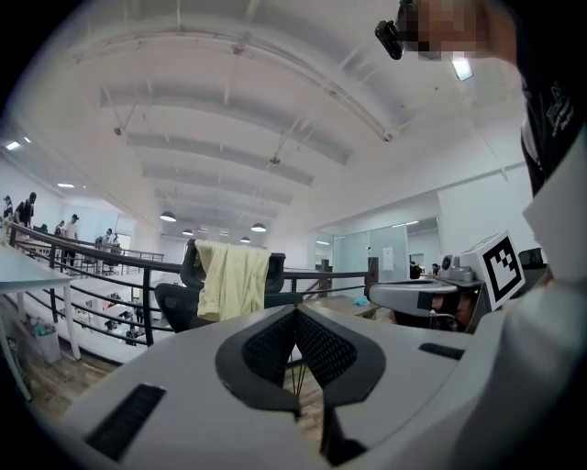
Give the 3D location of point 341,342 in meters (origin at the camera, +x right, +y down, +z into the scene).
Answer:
(0.028, 0.061, 0.065)

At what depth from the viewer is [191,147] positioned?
2.413 m

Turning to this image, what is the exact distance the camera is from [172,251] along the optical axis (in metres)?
4.556

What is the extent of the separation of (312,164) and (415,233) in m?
4.049

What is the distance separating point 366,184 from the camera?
100.06 inches

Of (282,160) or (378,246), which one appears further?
(378,246)

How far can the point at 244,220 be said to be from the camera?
5.824 meters

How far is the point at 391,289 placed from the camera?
0.140 m

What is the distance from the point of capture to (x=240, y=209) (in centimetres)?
493.0

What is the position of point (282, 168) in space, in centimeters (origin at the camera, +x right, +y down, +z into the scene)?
(-29.3, -174.5, 338.2)

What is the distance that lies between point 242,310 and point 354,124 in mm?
2986

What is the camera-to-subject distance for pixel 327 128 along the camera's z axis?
2161 millimetres

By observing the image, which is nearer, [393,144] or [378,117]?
[378,117]

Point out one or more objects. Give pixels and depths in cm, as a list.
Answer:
- garment [234,275]: 26.8 cm

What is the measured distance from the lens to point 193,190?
12.427 feet

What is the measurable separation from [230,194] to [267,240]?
2.522 metres

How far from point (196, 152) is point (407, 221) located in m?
5.710
